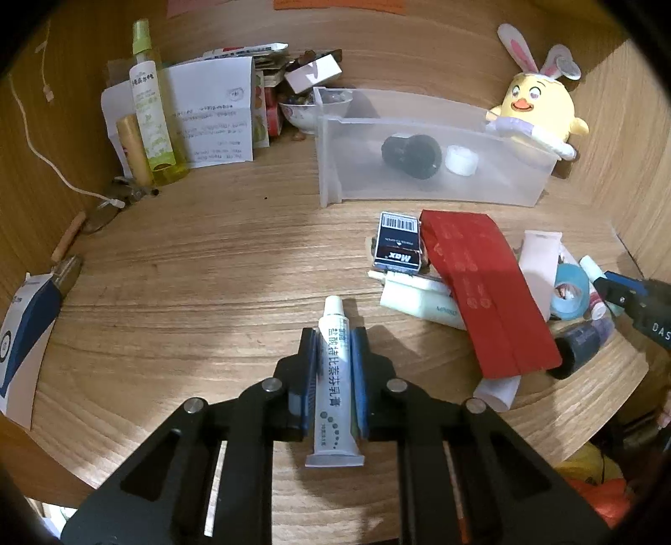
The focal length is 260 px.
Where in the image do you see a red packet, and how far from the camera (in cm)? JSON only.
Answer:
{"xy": [482, 289], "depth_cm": 12.2}

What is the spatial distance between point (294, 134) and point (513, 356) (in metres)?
0.365

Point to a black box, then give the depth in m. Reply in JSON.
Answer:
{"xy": [399, 247], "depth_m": 0.153}

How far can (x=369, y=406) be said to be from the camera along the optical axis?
67mm

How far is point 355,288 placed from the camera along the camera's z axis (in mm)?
156

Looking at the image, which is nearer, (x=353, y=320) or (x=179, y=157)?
(x=353, y=320)

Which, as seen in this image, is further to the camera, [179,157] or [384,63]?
[384,63]

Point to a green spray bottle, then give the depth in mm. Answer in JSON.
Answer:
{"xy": [151, 109], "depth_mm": 183}

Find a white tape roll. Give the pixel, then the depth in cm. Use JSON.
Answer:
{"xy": [461, 160], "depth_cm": 18.8}

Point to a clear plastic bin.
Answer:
(427, 164)

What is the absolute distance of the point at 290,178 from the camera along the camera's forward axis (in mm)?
247

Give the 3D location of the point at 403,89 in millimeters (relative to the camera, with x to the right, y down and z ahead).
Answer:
(117, -313, 350)

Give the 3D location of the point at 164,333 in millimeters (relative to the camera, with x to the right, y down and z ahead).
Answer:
(-105, 38, 130)

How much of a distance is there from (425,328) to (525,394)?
7.6cm

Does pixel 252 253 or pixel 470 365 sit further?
pixel 252 253

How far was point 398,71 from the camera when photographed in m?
0.326

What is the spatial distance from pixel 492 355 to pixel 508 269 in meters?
0.060

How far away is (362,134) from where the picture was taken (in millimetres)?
165

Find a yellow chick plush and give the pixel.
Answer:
[536,109]

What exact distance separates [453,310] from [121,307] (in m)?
0.221

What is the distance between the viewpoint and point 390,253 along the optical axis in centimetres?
15.0

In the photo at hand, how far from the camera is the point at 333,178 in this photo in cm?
19.4

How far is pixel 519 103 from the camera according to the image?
0.899ft
